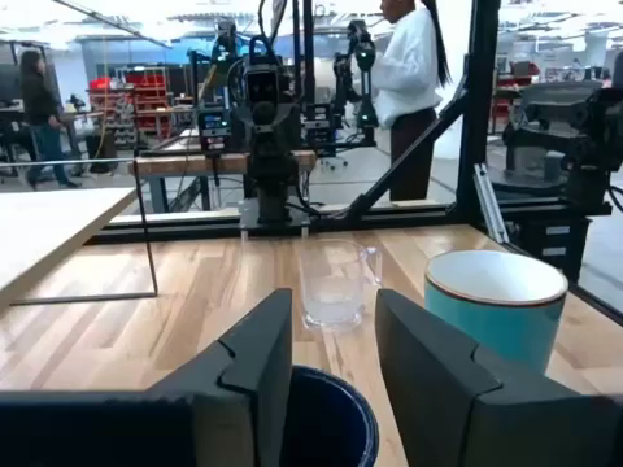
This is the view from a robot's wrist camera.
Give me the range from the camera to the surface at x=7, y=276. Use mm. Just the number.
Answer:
254
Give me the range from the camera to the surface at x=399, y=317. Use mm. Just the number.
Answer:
87
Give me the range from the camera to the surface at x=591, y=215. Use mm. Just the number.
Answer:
830
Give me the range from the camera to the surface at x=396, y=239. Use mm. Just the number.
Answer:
736
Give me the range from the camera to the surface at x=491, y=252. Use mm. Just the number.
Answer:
341
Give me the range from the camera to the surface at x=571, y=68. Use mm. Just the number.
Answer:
3664
